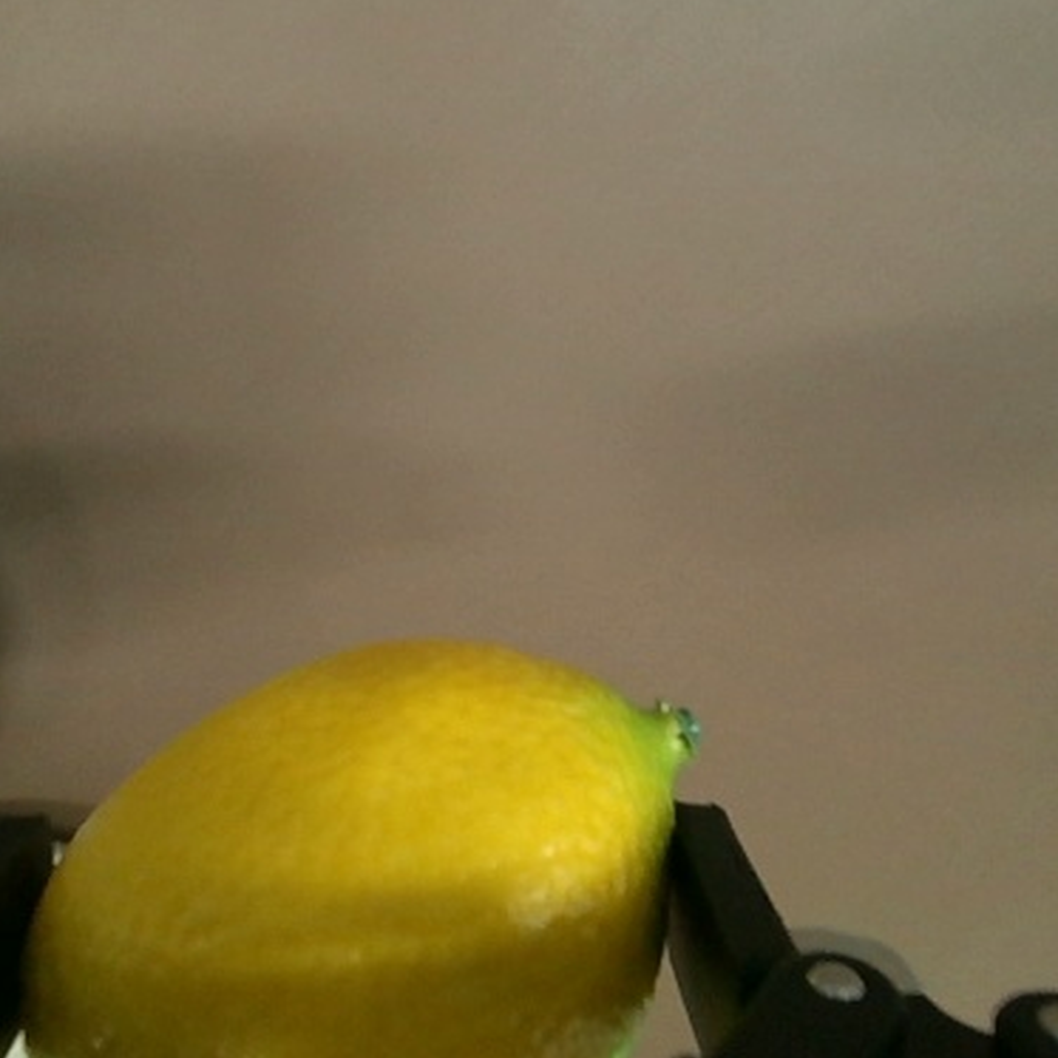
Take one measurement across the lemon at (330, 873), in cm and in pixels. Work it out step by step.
Real size ≈ 7.3 cm
Edges: (55, 873), (662, 873)
Apparent size = 662 − 55 = 607 px
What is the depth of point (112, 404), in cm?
32.5
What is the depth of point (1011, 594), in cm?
35.7
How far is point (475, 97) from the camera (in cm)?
29.8
